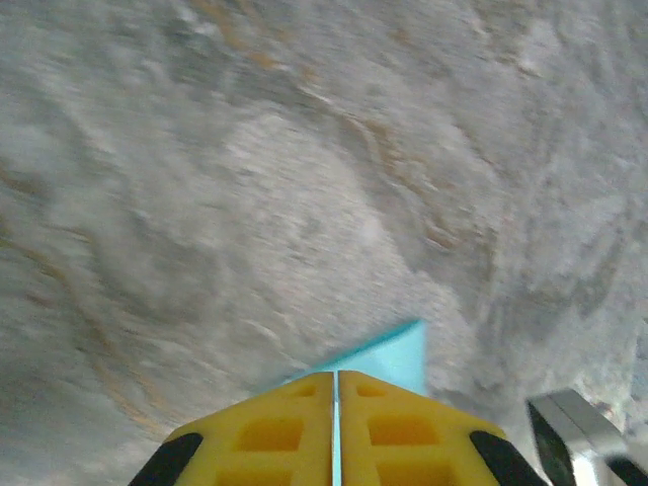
(1) Is the camera more than 130 mm away from the point at 561,348? (yes/no)
Solution: Yes.
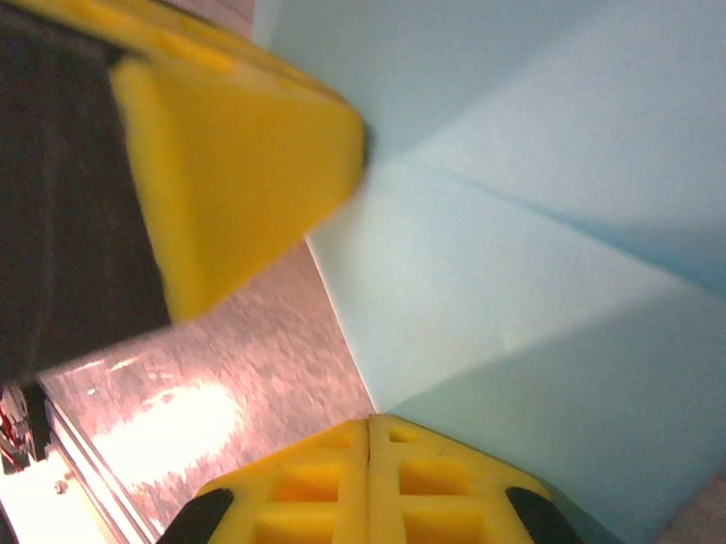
(2) Is the camera more than 90 mm away from the point at 224,461? (yes/no)
Solution: Yes.
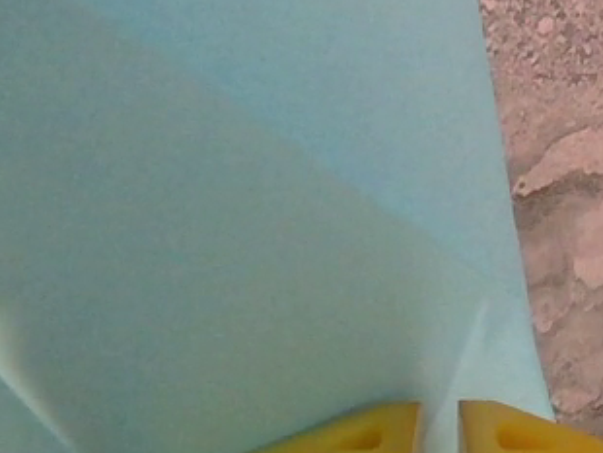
(3) Is the camera more than 32 mm away from the point at 78,236? (yes/no)
Solution: Yes.
